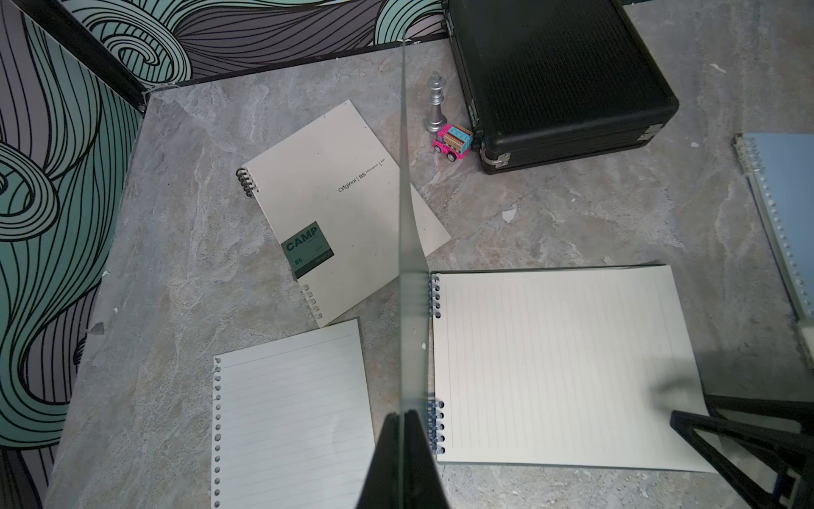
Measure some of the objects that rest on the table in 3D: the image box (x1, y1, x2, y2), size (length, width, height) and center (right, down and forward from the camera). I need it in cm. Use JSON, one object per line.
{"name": "pink toy car", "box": [433, 124, 473, 162], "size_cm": [4.9, 3.0, 3.5], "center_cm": [6.0, -13.6, 38.1]}

